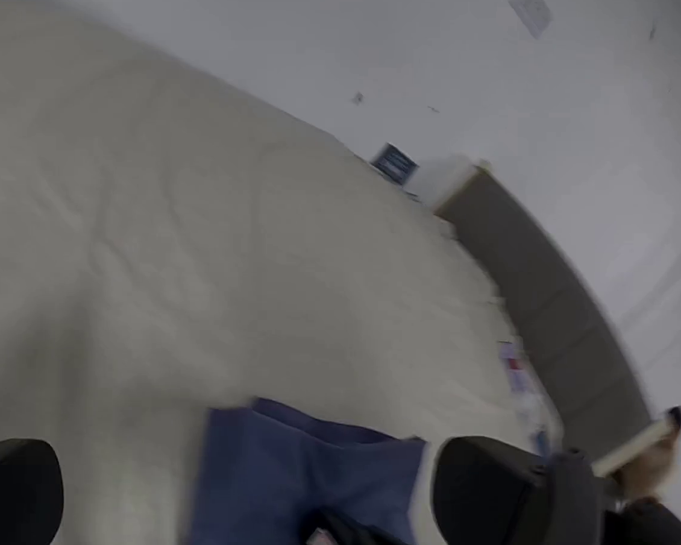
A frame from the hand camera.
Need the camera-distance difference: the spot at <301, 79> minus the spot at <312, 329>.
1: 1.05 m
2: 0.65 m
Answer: 2
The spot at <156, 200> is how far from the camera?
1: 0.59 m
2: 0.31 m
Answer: 2
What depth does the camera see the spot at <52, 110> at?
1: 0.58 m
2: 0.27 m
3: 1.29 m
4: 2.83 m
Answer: 2
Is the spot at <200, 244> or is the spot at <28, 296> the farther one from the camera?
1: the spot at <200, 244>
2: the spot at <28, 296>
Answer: 1
